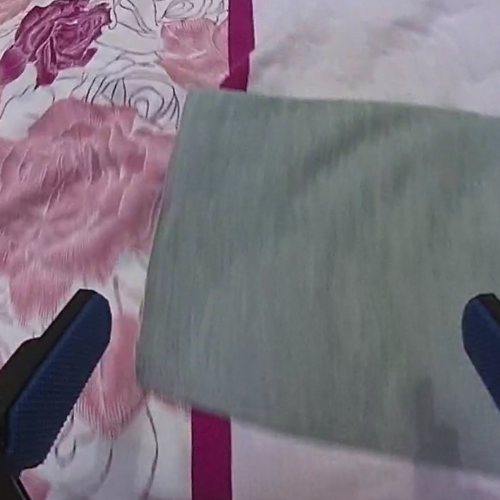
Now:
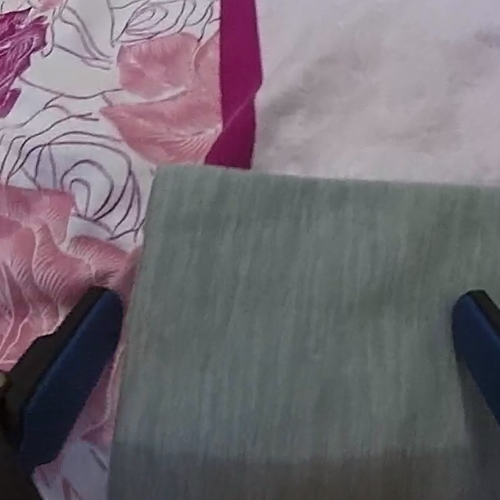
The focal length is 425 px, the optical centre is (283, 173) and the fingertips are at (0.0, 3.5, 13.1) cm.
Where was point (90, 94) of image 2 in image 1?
[146, 52]
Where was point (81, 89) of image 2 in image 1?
[140, 49]
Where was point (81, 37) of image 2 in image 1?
[135, 18]
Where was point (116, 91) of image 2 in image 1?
[163, 51]
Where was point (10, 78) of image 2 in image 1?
[86, 42]
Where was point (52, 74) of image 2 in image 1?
[119, 40]
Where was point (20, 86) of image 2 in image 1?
[96, 46]
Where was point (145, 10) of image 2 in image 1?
[178, 2]
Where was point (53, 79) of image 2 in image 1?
[120, 43]
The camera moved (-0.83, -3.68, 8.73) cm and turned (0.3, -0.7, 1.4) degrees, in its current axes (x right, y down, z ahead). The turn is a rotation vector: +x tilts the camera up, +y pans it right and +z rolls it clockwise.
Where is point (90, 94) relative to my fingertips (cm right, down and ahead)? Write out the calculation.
Same point in image 1: (146, 52)
Lens distortion: large, but it mostly cancels out here
Without the rotation = (146, 52) rotated by (-0.3, 0.7, -1.4) degrees = (149, 58)
Shift in x = 149 − 90 = 59 px
Pixels from centre = 149 − 283 = -134 px
Depth = (focal length × move right − pixels from centre × move ahead) ÷ shift = (425 × (-0.83) − (-134) × 8.73) ÷ 59 = (-352.75 − (-1169.82)) ÷ 59 = 817.07 ÷ 59 = 13.8 cm
Right of the camera ≈ -6.9 cm
Down from the camera ≈ -2.8 cm
Offset = (right, down, depth) − fingertips = (-6.9, -2.8, 13.8) − (0.0, 3.5, 13.1) = (-6.9, -6.3, 0.7) cm
Between the fingers? no
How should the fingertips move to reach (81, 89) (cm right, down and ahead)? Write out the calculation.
Same point in image 1: (140, 49)
Lens distortion: large, but it mostly cancels out here
Without the rotation = (140, 49) rotated by (-0.3, 0.7, -1.4) degrees = (143, 55)
Shift in x = 143 − 81 = 62 px
Pixels from centre = 143 − 283 = -140 px
Depth = (focal length × move right − pixels from centre × move ahead) ÷ shift = (425 × (-0.83) − (-140) × 8.73) ÷ 62 = (-352.75 − (-1222.2)) ÷ 62 = 869.45 ÷ 62 = 14.0 cm
Right of the camera ≈ -7.4 cm
Down from the camera ≈ -3.0 cm
Offset = (right, down, depth) − fingertips = (-7.4, -3.0, 14.0) − (0.0, 3.5, 13.1) = (-7.4, -6.5, 0.9) cm
Between the fingers? no
